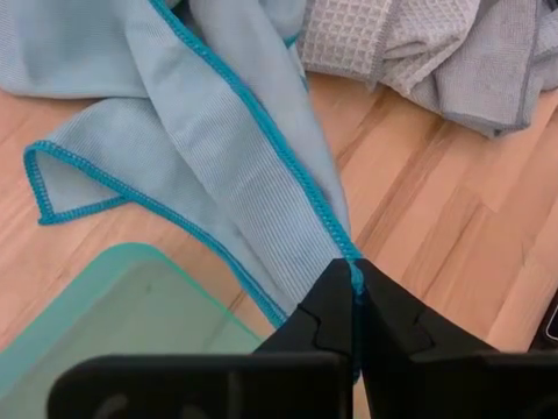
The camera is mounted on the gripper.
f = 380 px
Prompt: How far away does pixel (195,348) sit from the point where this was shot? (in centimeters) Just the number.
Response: 24

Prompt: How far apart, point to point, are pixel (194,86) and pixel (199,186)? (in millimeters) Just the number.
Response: 59

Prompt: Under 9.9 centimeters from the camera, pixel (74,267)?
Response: No

